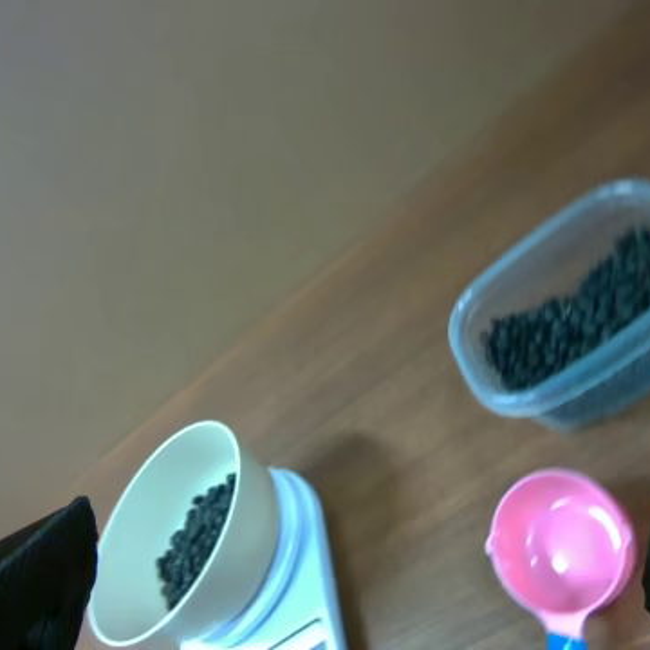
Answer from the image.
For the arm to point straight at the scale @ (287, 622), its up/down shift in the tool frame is 28.9 cm down.
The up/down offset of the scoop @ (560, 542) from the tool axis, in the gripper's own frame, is 17.3 cm down.
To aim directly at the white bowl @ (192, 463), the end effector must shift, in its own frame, down.
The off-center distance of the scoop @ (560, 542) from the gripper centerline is 9.9 cm right.
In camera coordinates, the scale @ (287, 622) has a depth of 41.0 cm.
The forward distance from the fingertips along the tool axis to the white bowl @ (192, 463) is 33.7 cm.
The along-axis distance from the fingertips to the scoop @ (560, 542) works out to 17.2 cm.
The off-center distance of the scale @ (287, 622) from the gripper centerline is 6.6 cm left.
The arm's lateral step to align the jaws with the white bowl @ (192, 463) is 16.5 cm left.
